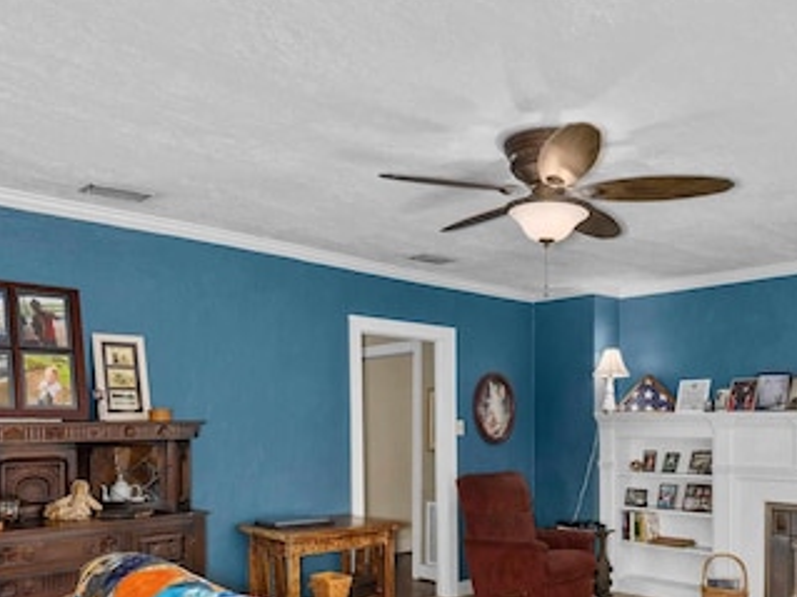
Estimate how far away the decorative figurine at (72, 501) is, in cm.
374.8
